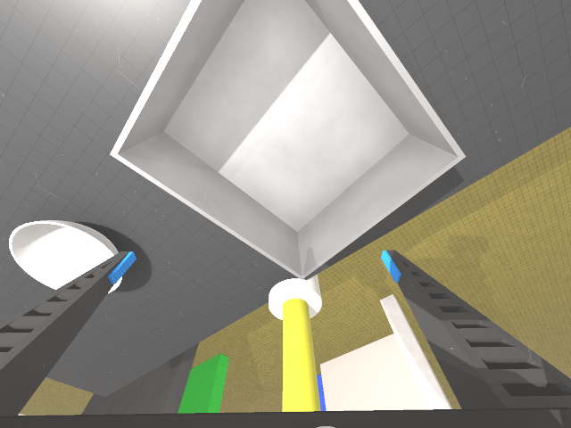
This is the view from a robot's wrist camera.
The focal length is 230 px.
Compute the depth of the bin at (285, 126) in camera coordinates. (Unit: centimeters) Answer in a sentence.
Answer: The bin at (285, 126) sits about 24.9 cm away.
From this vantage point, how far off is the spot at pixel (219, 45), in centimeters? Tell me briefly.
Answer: About 21.1 cm.
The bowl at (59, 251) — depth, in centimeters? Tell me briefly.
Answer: Approximately 33.0 cm.
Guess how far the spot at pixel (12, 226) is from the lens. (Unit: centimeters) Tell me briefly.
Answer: Maybe 31.5 cm.
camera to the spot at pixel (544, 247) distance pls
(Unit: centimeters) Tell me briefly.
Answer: Estimated at 147.7 cm.
